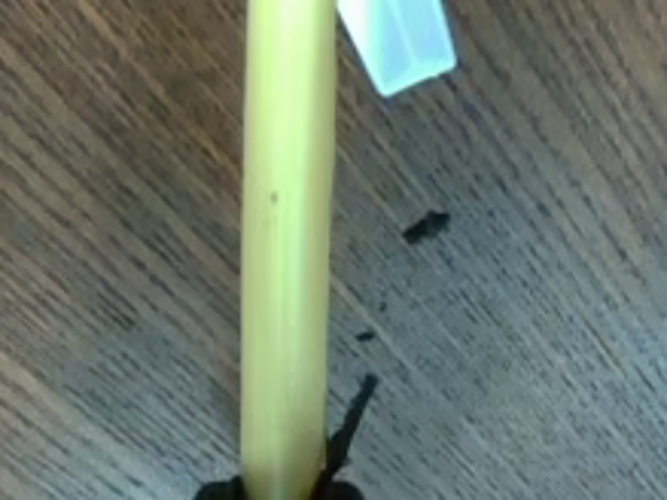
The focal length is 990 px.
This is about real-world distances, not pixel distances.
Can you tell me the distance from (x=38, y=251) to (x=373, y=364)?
1.69 inches

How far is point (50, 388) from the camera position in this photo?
0.118 meters

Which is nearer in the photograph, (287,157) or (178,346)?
(287,157)

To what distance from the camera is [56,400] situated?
0.119m

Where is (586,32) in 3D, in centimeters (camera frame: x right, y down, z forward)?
(2.7, -2.3, 10.5)

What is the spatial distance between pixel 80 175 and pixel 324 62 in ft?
0.102

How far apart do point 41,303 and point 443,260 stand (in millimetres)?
47

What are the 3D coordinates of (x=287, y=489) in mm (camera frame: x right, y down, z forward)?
(-5, 22, 95)

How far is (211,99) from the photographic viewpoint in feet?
0.332

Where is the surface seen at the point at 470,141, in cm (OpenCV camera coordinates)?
(1.5, -1.2, 10.9)

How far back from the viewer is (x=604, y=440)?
138mm

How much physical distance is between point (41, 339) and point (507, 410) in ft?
0.197

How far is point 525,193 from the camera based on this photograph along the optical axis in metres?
0.114

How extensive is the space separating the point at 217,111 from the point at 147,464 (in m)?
0.050

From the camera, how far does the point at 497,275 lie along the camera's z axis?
4.72 inches

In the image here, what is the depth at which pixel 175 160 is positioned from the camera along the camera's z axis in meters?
0.104

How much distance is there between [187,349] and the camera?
0.388 ft

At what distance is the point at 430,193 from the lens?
112 mm

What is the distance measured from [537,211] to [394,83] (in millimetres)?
25
